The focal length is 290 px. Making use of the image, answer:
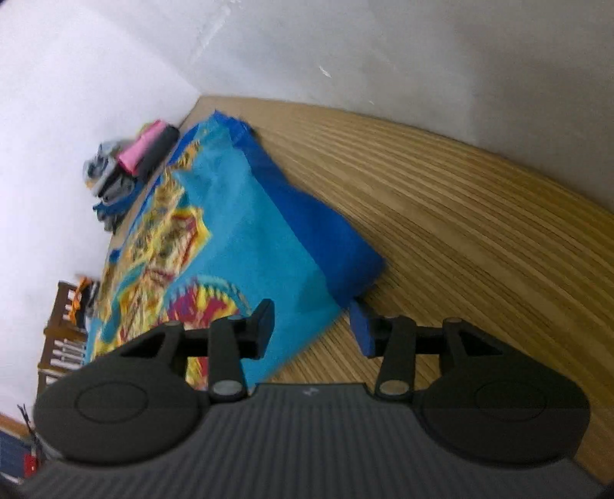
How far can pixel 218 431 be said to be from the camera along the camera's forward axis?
1.88 inches

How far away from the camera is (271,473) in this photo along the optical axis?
0.129ft

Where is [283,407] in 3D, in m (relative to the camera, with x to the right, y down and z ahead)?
(-0.006, 0.031, 0.056)

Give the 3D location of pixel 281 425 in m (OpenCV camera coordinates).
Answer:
(-0.006, 0.033, 0.051)

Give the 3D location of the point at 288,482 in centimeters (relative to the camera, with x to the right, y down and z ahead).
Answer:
(-0.4, 3.7, 3.8)

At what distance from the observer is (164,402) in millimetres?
52

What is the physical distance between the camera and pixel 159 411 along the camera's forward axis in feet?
0.16

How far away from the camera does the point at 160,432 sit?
0.144 ft

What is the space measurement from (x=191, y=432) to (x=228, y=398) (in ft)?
0.04

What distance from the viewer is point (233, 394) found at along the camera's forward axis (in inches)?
2.32

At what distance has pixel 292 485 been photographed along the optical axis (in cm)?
3.7

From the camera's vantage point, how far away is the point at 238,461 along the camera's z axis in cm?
4.1

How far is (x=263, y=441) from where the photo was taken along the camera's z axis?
1.82 inches
